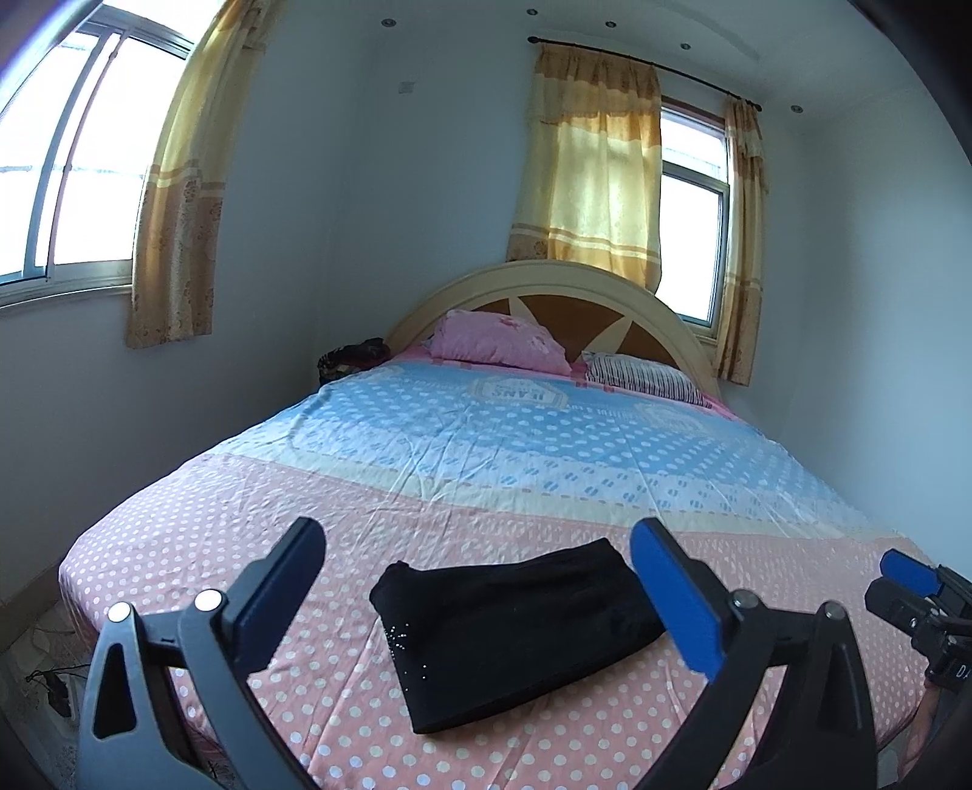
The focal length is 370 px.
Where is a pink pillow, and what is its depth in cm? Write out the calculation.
Pixel: (487, 338)
Edges: (435, 331), (563, 349)
Size in pixels = √((563 - 435)² + (349 - 331)²) = 129 px
Actual size ≈ 56.5 cm
Depth = focal length · actual size / size in pixels = 370 · 56.5 / 129 = 162.1 cm
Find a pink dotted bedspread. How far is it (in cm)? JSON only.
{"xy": [183, 536], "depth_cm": 33.4}
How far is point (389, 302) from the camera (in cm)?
198.6
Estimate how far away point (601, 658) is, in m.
0.265
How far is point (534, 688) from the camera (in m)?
0.233
